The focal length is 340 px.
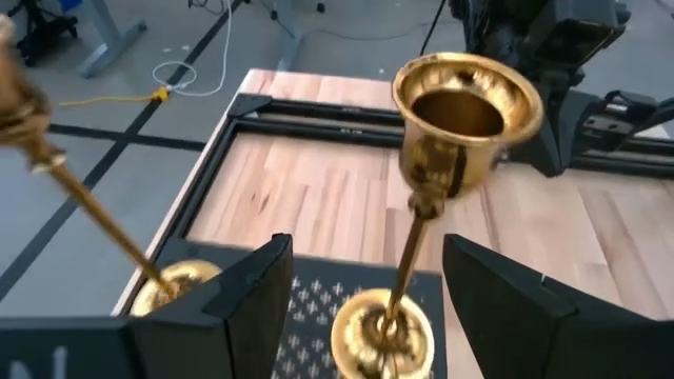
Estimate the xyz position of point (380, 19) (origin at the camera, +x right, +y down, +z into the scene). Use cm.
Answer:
(33.1, -140.3, 274.8)

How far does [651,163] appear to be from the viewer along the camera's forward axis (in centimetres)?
51.4

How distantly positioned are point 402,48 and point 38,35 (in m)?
2.401

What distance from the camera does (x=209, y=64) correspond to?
224.8 centimetres

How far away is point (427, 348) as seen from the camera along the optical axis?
0.218 meters

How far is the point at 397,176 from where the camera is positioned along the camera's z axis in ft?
1.656

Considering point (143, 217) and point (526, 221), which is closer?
point (526, 221)

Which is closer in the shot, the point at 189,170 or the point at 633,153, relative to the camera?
the point at 633,153

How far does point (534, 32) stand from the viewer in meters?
0.288

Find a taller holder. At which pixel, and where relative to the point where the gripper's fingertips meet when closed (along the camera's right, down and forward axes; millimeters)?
[85, 200], offset (-112, -16, 26)

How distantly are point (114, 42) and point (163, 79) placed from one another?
1.716 ft

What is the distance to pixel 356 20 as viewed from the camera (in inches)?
107.04

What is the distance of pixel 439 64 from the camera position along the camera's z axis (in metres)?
0.107

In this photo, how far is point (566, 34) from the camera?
0.861ft

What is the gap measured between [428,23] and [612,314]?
3073mm

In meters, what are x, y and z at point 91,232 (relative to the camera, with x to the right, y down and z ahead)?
(-1.030, 0.164, 1.398)

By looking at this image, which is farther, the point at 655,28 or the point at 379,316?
the point at 655,28

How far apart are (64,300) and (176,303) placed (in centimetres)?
153.8
